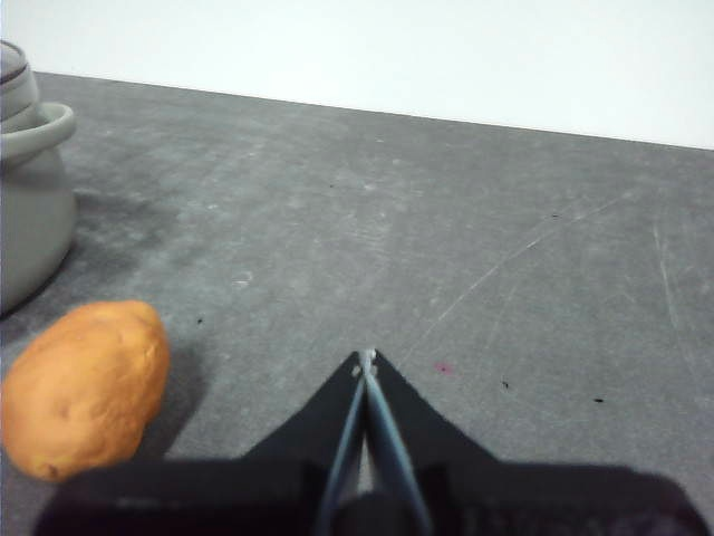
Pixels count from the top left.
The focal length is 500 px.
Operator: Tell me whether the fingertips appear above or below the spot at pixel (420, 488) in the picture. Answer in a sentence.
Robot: In the picture, the fingertips are above the spot at pixel (420, 488).
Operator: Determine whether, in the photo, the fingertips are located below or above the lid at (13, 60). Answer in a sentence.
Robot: In the photo, the fingertips are below the lid at (13, 60).
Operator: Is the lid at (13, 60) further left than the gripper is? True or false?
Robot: True
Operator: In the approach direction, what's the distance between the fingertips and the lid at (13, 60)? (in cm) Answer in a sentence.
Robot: Ignoring sideways offset, the lid at (13, 60) is ahead of the fingertips along the approach axis by 22.8 cm.
